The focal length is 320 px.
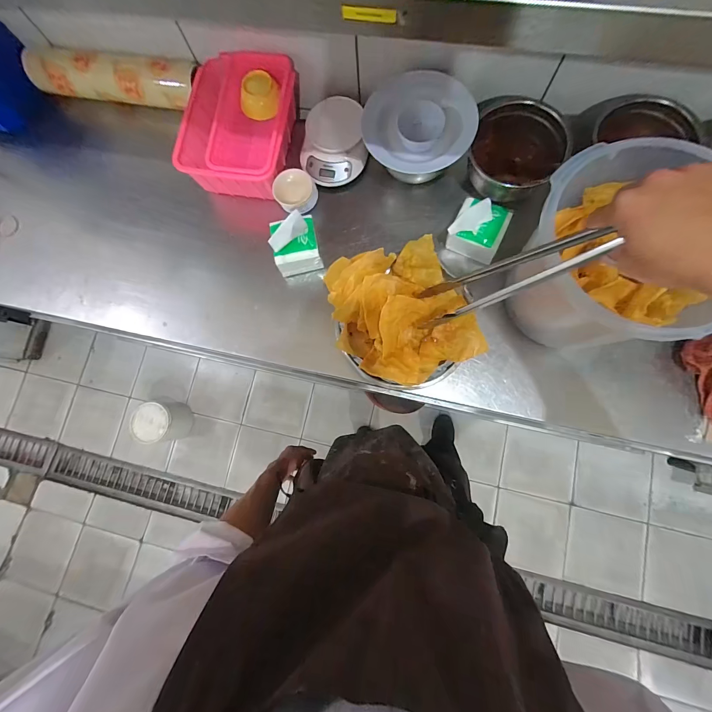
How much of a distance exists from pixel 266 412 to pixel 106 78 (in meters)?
1.235

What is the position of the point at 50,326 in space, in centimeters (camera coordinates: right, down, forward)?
(-160.2, -15.5, 167.2)

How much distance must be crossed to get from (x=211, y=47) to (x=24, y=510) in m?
2.096

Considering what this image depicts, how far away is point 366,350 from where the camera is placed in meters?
0.613

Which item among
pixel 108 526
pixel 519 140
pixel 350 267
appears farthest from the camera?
pixel 108 526

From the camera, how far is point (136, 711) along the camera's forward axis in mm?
153

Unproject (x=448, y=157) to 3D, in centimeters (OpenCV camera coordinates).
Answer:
(18.1, -39.2, 62.9)

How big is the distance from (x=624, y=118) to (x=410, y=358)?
0.594 m

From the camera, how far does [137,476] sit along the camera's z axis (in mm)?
1575

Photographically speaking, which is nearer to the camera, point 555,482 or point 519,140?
point 519,140

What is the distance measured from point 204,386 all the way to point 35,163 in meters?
0.990

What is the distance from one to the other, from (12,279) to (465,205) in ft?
3.517

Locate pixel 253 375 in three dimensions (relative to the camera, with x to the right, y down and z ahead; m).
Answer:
(-0.510, 0.098, 1.580)

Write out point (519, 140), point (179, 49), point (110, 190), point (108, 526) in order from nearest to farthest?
point (519, 140)
point (179, 49)
point (110, 190)
point (108, 526)

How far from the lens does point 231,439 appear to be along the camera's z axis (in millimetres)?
1521

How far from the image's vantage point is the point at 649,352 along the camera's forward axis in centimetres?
63.7

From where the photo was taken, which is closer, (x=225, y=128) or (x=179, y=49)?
(x=225, y=128)

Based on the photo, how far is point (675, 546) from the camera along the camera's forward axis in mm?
1303

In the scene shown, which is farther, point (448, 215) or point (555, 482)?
point (555, 482)

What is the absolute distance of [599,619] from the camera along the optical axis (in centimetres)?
129.3

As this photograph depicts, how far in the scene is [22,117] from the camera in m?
0.874

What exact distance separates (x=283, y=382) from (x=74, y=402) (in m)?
1.088

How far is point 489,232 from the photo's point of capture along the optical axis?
2.081 feet
